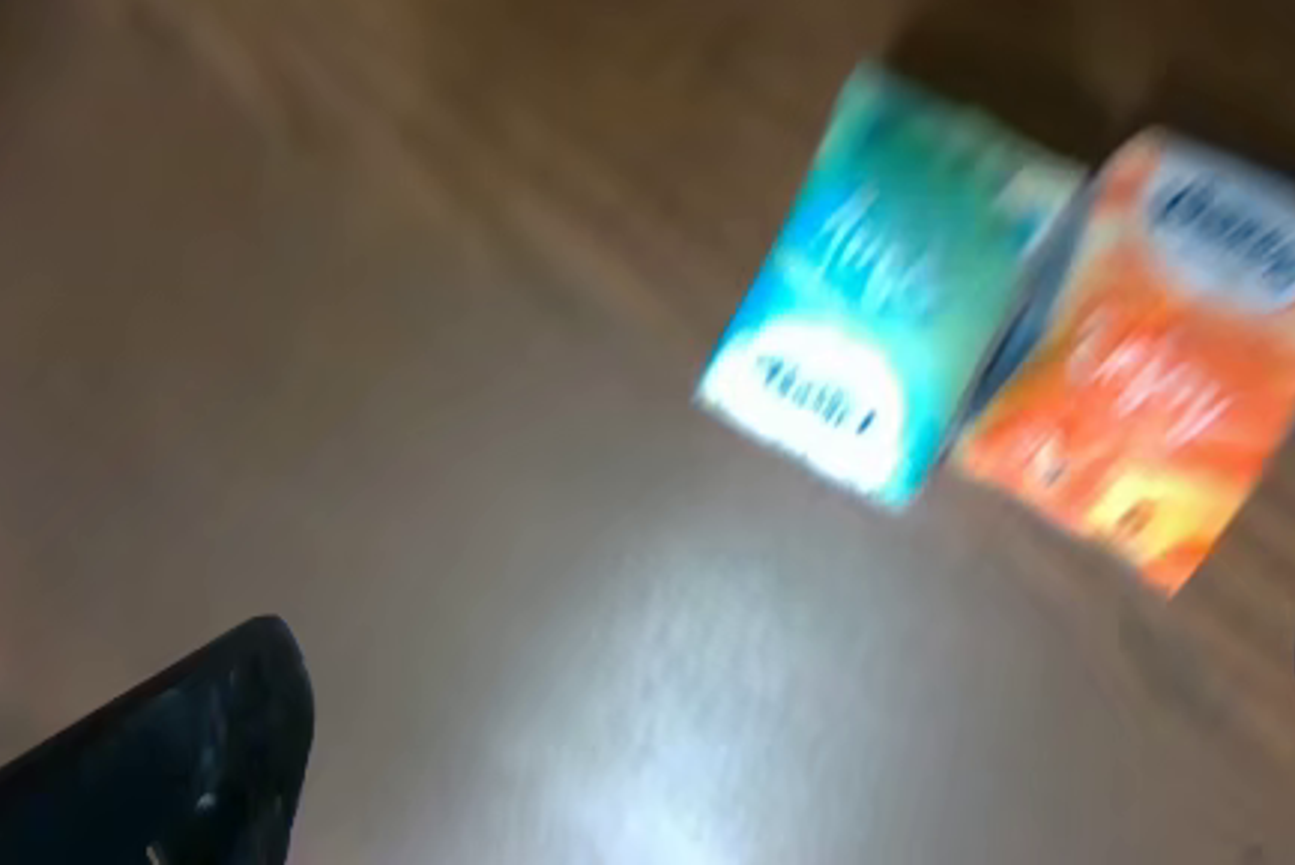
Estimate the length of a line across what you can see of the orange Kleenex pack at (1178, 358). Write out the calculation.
Real span ~ 5.0 cm
Endpoints: (1047, 280), (1291, 426)
Apparent span = sqrt((1291 - 1047)**2 + (426 - 280)**2) = 284 px
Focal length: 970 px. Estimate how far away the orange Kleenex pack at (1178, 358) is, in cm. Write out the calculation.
Distance = focal length * real span / apparent span = 970 * 5.0 / 284 = 17.1 cm
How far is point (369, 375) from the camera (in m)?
0.252
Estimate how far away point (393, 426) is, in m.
0.250
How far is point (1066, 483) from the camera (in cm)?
18.1
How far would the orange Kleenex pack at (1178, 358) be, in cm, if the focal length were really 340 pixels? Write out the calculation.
Distance = focal length * real span / apparent span = 340 * 5.0 / 284 = 6.0 cm
